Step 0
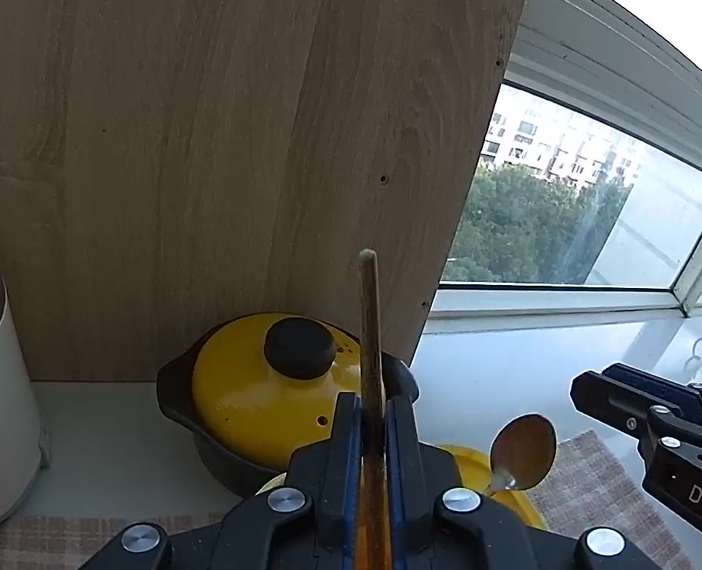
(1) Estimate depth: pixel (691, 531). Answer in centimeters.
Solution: 37 cm
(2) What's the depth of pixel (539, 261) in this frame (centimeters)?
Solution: 68 cm
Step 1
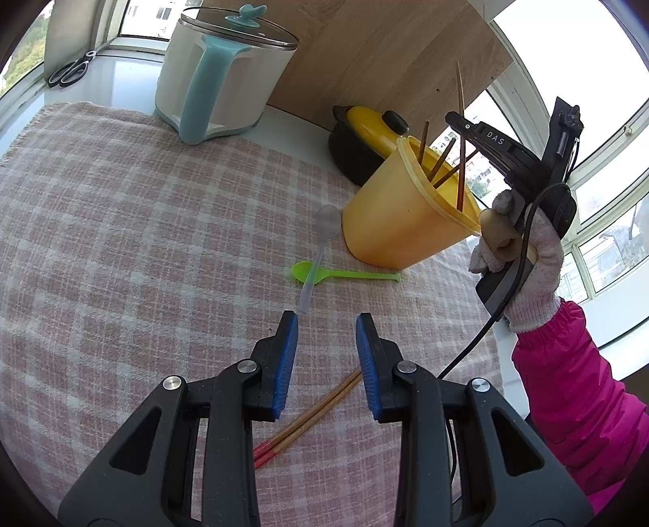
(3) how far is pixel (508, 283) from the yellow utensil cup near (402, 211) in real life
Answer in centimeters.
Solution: 13 cm
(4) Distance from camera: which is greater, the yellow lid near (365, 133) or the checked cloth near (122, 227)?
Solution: The yellow lid
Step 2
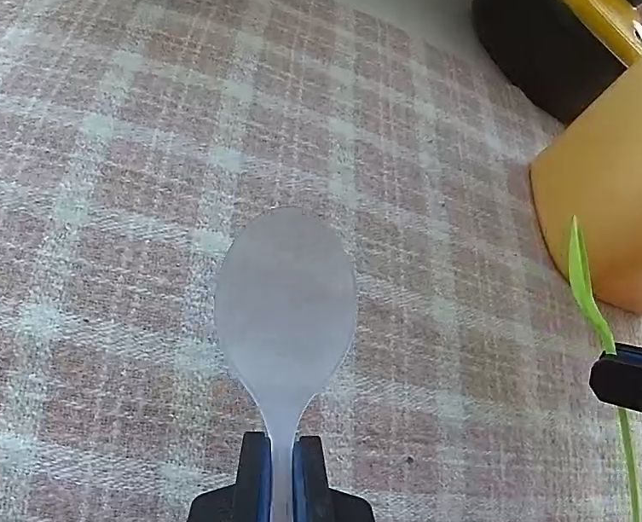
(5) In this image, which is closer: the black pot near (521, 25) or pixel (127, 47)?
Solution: Pixel (127, 47)
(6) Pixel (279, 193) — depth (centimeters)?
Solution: 20 cm
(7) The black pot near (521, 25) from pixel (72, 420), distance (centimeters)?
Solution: 35 cm
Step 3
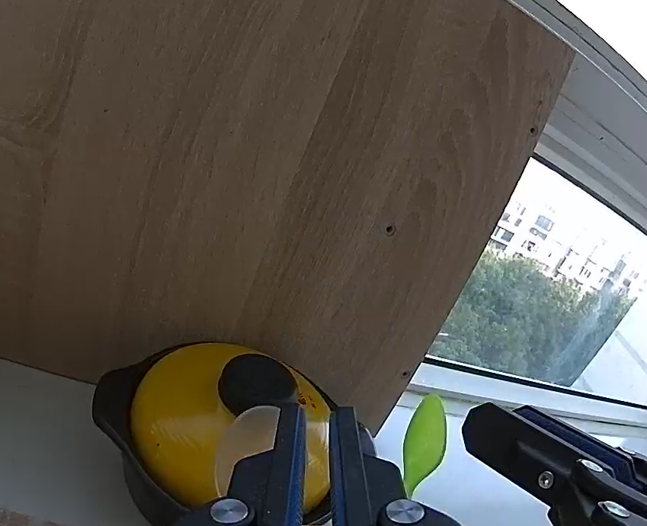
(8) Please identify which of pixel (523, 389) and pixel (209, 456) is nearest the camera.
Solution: Pixel (209, 456)
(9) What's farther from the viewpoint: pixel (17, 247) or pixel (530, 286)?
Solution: Pixel (530, 286)
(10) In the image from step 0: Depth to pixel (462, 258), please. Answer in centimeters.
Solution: 62 cm
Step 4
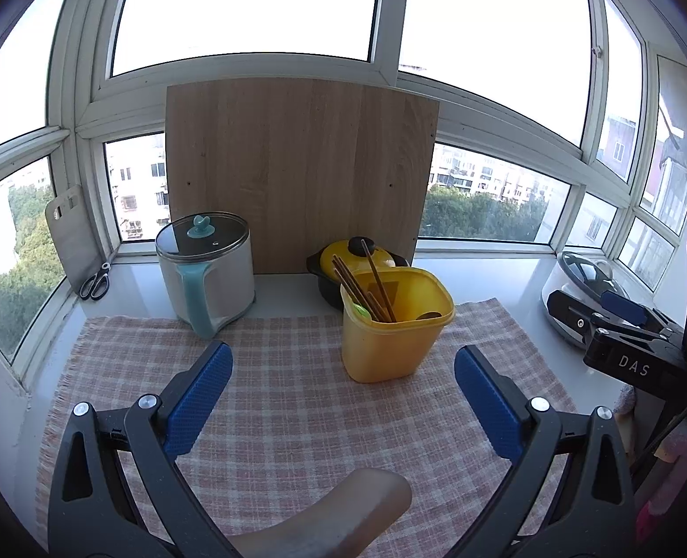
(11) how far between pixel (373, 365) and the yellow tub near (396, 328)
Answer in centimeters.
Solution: 8 cm
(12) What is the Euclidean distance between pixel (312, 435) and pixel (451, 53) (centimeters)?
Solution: 85 cm
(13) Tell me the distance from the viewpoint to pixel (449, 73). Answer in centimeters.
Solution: 50 cm
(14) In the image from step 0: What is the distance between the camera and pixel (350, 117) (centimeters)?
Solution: 35 cm
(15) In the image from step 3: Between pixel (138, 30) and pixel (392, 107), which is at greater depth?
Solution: Pixel (392, 107)
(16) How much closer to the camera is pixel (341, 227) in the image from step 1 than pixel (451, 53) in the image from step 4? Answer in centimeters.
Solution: 13 cm
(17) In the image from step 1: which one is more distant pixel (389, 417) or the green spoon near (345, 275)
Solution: The green spoon near (345, 275)
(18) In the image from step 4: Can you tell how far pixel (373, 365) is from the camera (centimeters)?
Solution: 36 cm
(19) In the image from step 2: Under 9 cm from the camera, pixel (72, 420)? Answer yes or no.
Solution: No
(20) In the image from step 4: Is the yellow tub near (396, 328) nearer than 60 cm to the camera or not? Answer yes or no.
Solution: Yes
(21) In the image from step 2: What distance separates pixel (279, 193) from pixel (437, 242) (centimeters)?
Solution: 7 cm
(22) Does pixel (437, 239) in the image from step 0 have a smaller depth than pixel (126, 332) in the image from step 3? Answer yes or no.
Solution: No
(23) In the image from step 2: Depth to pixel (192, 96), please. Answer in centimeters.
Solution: 20 cm
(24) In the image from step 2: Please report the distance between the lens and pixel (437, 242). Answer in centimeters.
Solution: 23 cm
